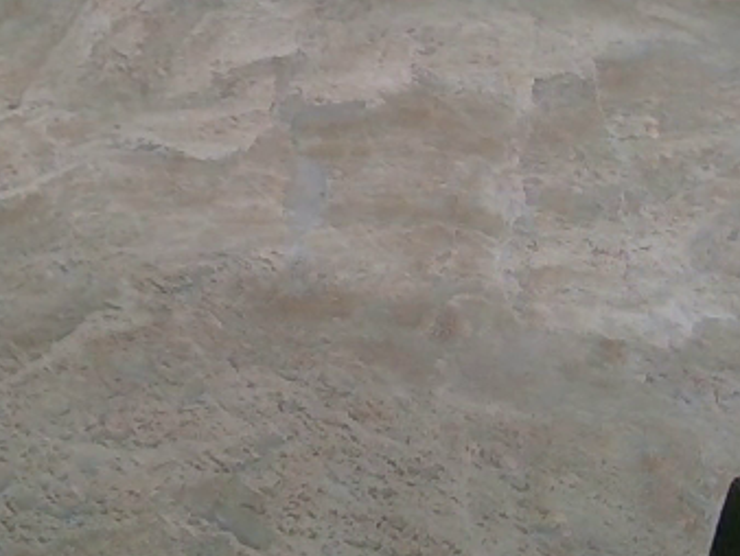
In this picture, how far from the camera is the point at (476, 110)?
9.4 in

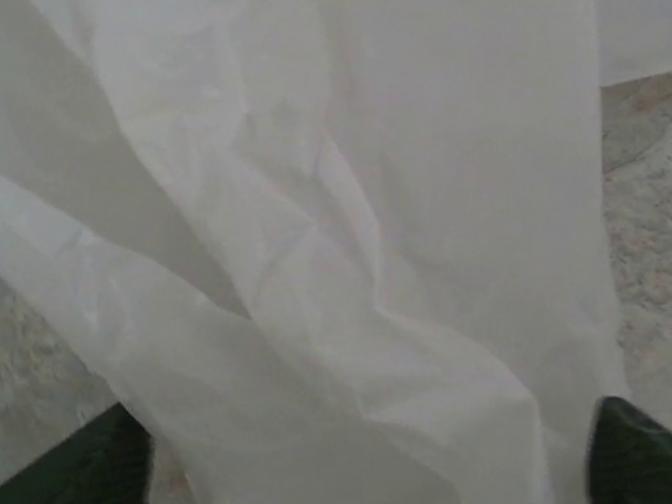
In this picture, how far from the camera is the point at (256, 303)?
5.4 in

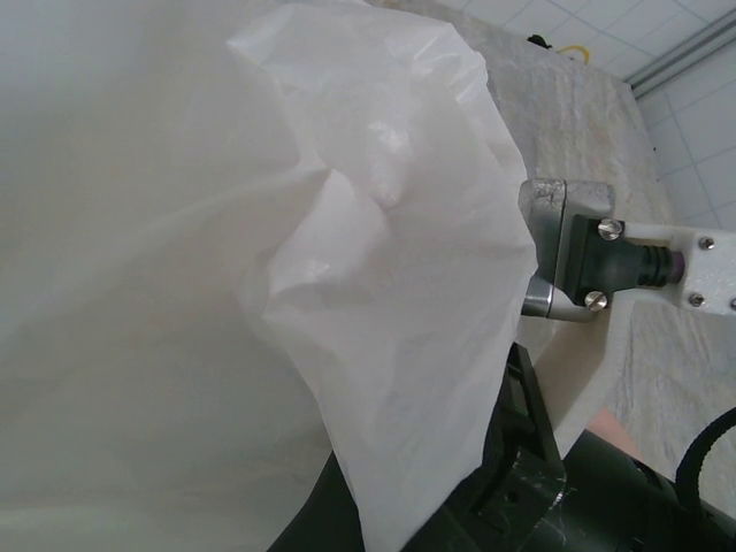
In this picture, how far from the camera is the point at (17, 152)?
8.6 in

